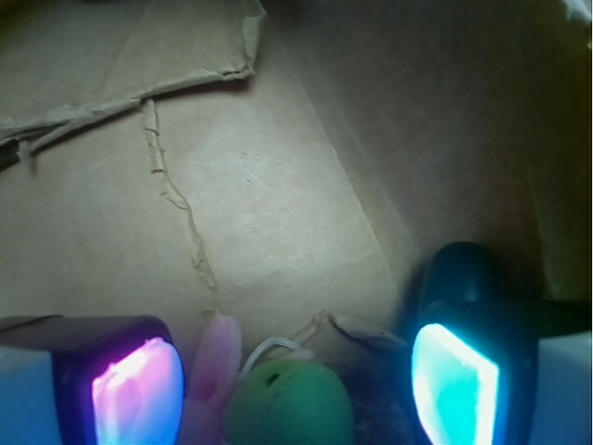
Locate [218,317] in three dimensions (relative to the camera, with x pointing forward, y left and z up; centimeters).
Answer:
(10.9, 2.3, -3.3)

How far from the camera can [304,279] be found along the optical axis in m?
0.114

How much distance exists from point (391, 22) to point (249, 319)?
116 millimetres

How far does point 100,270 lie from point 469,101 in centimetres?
13.8

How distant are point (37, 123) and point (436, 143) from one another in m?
0.141

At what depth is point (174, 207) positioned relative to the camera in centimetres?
11.2

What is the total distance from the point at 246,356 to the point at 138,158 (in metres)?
0.083

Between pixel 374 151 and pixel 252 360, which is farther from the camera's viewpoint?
pixel 374 151

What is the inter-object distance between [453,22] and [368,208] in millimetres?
67

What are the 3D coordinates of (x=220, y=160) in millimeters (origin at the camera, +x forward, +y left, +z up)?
(115, 23, 25)

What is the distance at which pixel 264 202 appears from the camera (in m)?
0.115

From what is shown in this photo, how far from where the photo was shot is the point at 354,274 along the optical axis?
0.116 m

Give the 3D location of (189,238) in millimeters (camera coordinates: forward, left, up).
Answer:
(111, 34, -4)

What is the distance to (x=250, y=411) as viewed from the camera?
7.2 cm

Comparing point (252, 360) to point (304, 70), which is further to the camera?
point (304, 70)

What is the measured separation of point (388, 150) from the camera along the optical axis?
11.7cm

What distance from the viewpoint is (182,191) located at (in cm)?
11.3

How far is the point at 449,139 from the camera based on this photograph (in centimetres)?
10.3

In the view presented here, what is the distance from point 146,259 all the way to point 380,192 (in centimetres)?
9.2

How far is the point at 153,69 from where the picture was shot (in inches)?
4.53
